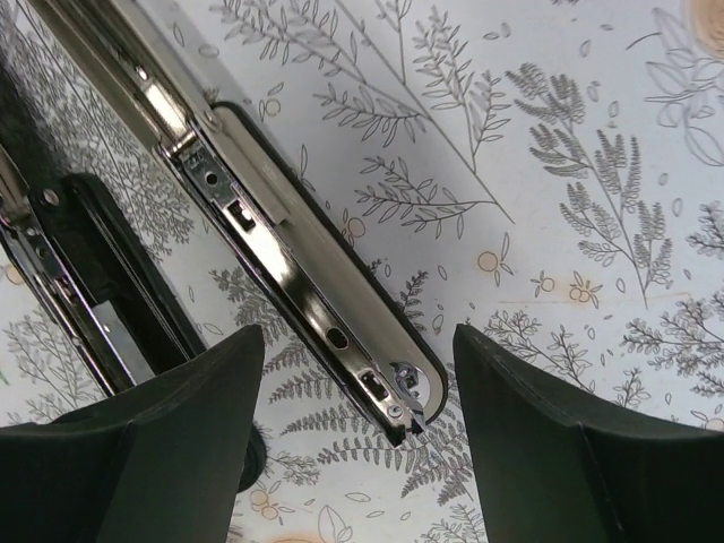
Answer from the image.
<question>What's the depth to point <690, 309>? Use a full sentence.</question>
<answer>From the lens, point <690, 309> is about 18.6 cm away.</answer>
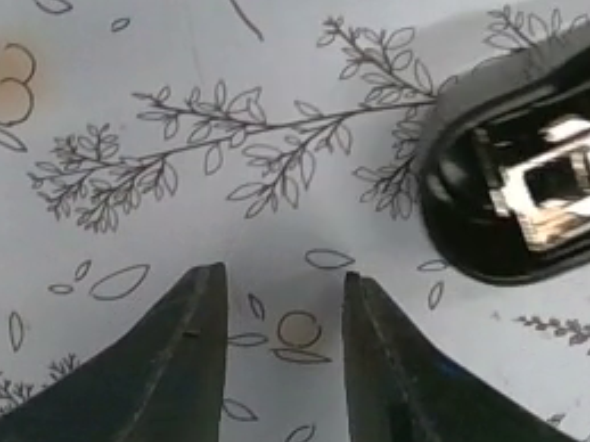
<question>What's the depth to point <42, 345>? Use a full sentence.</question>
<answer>From the lens, point <42, 345> is about 15.8 cm away.</answer>
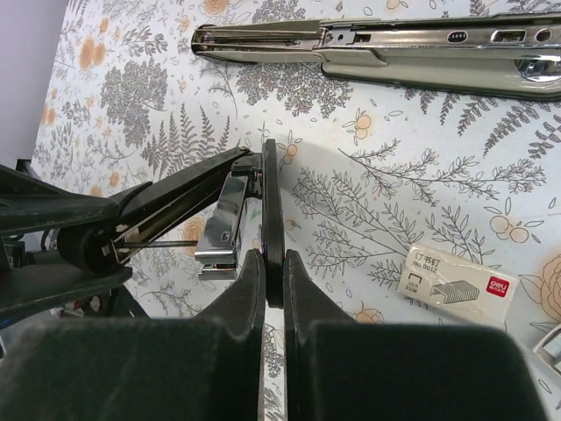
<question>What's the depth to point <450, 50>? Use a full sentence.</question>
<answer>From the lens, point <450, 50> is about 18.4 cm away.</answer>
